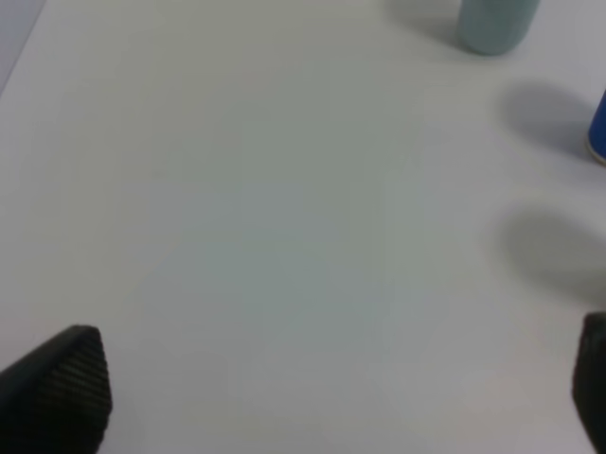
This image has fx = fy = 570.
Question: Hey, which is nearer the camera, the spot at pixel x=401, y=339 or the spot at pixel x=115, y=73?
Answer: The spot at pixel x=401, y=339.

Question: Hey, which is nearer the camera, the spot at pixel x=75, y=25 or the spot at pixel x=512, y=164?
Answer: The spot at pixel x=512, y=164.

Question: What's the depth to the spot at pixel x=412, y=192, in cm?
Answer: About 42.4 cm.

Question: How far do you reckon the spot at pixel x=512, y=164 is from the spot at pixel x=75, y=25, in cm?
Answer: About 42.3 cm.

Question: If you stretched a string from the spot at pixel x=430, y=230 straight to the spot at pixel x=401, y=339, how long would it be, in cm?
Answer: About 8.9 cm.

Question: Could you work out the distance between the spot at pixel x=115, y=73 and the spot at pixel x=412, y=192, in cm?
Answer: About 28.4 cm.

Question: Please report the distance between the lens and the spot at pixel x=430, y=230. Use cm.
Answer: About 40.1 cm.

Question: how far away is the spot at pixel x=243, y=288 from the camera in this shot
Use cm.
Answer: About 37.0 cm.

